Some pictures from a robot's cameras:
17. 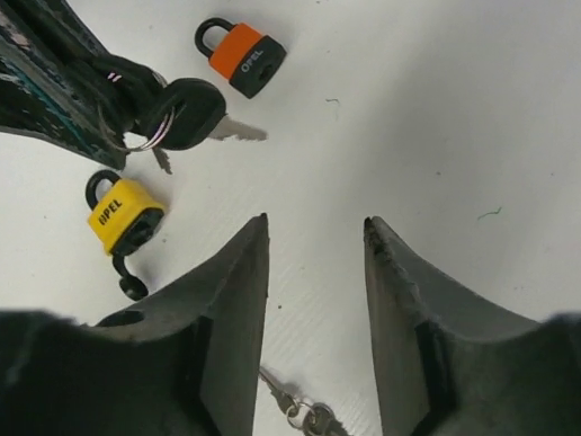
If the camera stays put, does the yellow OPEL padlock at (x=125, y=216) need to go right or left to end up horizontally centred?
right
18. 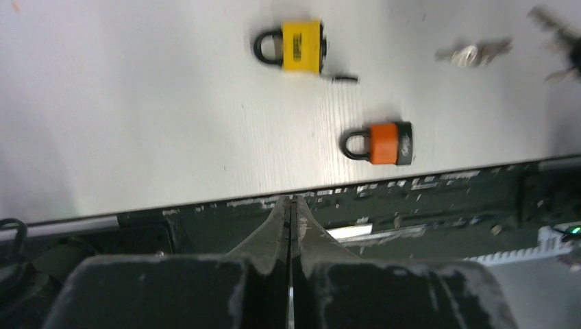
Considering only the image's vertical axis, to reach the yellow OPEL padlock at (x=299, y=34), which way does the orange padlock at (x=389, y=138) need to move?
up
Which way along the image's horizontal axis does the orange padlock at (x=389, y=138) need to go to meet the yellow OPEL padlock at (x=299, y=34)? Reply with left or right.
left
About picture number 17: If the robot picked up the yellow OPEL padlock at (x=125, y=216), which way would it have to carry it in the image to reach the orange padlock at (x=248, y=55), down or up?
up
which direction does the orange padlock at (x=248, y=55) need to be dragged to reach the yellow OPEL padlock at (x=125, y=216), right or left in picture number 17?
left
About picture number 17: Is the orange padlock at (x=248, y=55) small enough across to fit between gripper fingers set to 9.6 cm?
yes
